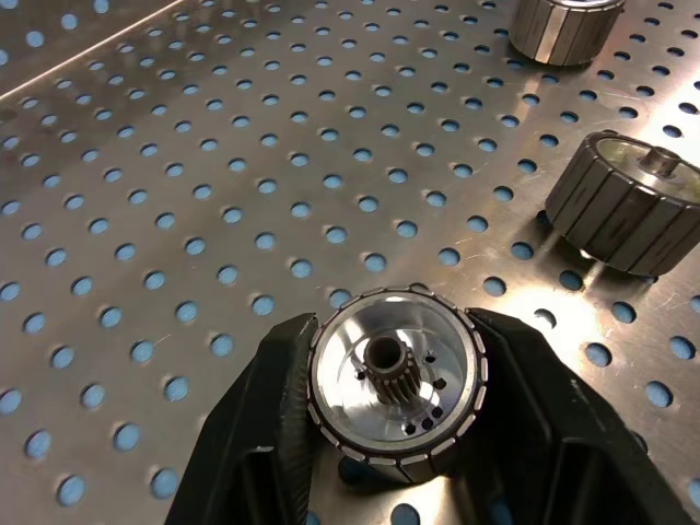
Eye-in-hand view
Operator: What depth would a depth sensor at the camera report for the spot at <313, 327>?
Robot: 112 millimeters.
Operator: What's the camera's distance to the spot at <403, 494>?
Robot: 91 millimeters.
Operator: Depth ordering question: the spot at <107, 335> in front of the metal roller at <393, 382> relative to the camera?
Robot: No.
